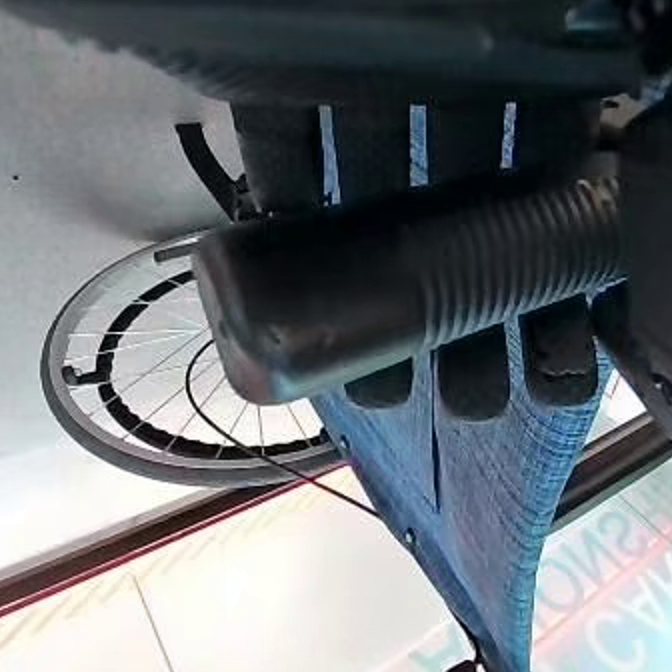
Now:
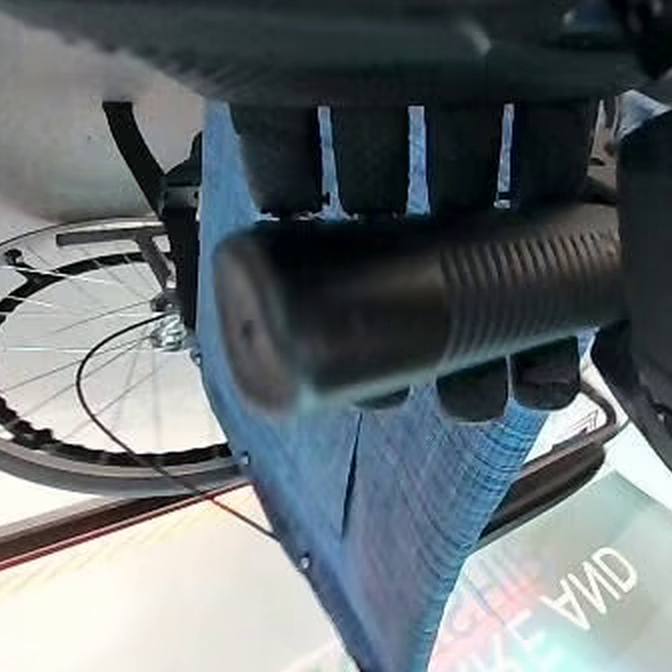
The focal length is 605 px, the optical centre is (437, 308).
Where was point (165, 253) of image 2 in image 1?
hidden
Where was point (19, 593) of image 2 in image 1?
[230, 545]
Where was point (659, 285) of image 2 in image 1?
on the gripper
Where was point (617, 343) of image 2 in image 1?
on the gripper
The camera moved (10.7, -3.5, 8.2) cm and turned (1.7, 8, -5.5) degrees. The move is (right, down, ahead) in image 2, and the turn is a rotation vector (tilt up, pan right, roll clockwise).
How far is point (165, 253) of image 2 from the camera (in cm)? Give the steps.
Match in image 1: hidden, so can't triangulate
Depth ≈ 85.4 cm
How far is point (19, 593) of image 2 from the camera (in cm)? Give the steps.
Match in image 1: (230, 545)
Lens distortion: small
With the camera's turn undone = (230, 545) rotated by (-1.7, -8, 5.5) degrees = (102, 555)
Parallax in x = 102 − 19 = 83 px
Pixels from centre = 102 − 437 = -335 px
Depth = (focal length × move right − pixels from centre × move ahead) / parallax = (605 × 10.7 − (-335) × 8.2) / 83 = (6473.5 − (-2747)) / 83 = 9220.5 / 83 = 111.1 cm
